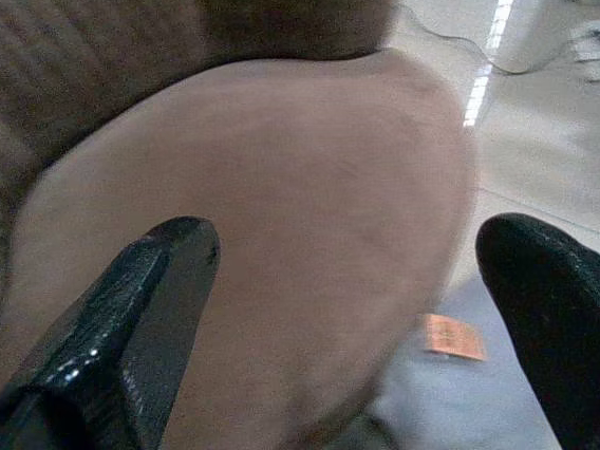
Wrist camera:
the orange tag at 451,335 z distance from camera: 41 cm
